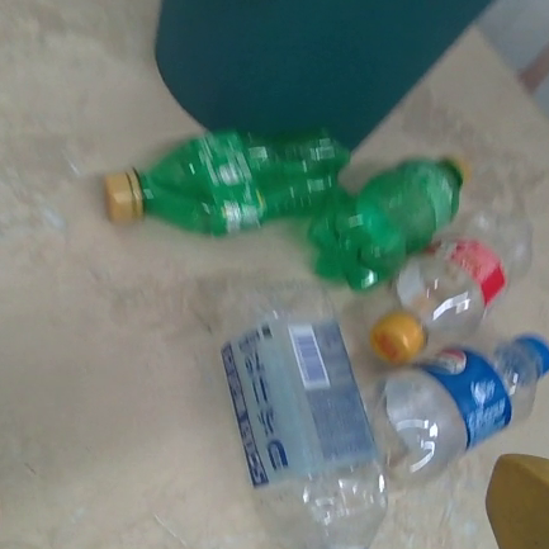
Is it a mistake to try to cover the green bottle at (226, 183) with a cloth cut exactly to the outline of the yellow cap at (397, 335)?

yes

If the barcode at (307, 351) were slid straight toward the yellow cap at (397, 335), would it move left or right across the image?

right

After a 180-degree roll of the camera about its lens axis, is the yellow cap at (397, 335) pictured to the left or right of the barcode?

left

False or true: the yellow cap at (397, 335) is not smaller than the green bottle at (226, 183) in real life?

false

